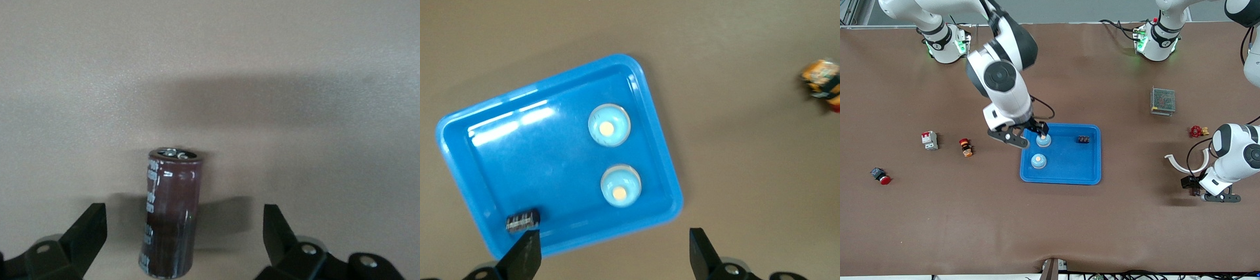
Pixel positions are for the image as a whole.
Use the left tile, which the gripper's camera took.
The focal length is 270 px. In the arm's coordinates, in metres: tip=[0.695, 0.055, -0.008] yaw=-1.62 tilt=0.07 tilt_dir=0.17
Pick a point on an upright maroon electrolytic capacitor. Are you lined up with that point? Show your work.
Upright maroon electrolytic capacitor: at (170, 220)
Spot straight below the gripper: (184, 218)
Error right in the picture ≈ -0.005 m
Error up in the picture ≈ 0.011 m
Picture right, in the arm's axes = (cos(yaw), sin(yaw)) = (cos(-1.62), sin(-1.62)) = (-0.049, -0.999)
Picture up, in the arm's axes = (-sin(yaw), cos(yaw)) = (0.999, -0.049)
Move = error right × picture right + error up × picture up = -0.005 × (-0.049, -0.999) + 0.011 × (0.999, -0.049) = (0.011, 0.004) m
Goal = tip + move = (0.695, 0.055) + (0.011, 0.004) = (0.706, 0.059) m
Distance to move = √(0.011² + 0.004²) = 0.012 m
Lined up (within 0.02 m)? 0.012 < 0.02, so yes
